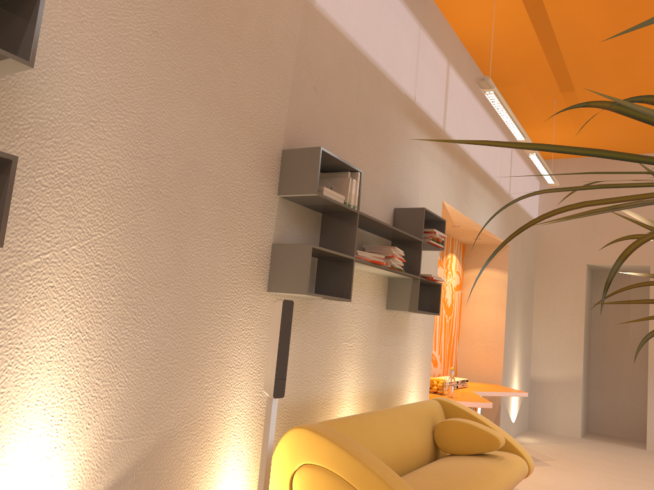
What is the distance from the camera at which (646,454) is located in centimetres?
759

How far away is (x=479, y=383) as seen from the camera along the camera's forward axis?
7.21 meters

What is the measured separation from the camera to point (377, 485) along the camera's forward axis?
8.34ft

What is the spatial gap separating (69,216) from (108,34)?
717 mm

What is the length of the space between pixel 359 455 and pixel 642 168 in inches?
305

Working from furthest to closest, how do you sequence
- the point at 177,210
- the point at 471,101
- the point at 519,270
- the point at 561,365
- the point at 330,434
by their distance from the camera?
the point at 561,365 > the point at 519,270 > the point at 471,101 > the point at 330,434 > the point at 177,210

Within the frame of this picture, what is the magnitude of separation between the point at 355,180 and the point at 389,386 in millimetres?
1821

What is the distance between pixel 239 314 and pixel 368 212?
1.52 m

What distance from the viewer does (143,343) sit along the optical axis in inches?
91.4

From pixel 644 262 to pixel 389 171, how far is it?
229 inches

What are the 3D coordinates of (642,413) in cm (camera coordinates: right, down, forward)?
(487, 259, 873)

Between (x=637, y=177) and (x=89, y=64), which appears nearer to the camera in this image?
(x=89, y=64)

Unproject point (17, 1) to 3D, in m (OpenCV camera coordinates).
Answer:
(-0.94, -0.74, 1.73)

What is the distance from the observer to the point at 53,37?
1.97 meters

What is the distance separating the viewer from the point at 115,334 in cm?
221

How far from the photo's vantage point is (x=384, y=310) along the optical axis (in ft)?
14.0

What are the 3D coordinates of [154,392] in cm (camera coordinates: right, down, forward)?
(-72, 62, 238)

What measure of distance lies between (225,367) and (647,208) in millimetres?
7771

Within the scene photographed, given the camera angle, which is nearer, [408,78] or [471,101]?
[408,78]

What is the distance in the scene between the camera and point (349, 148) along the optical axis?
3784 mm

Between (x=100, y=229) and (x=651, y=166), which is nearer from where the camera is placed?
(x=100, y=229)

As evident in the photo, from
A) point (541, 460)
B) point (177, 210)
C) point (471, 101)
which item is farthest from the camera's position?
point (541, 460)

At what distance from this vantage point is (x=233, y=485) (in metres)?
2.82
